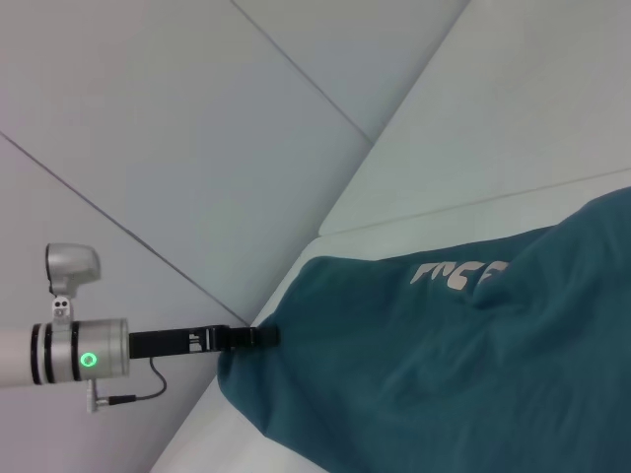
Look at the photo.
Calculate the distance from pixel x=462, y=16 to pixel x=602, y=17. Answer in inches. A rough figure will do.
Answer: 19
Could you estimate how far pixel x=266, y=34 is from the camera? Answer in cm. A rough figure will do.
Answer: 96
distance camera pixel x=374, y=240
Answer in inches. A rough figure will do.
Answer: 30
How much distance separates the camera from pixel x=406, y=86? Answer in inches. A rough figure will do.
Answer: 43
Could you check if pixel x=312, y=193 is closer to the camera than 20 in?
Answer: No.
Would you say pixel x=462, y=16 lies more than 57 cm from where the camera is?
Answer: Yes.
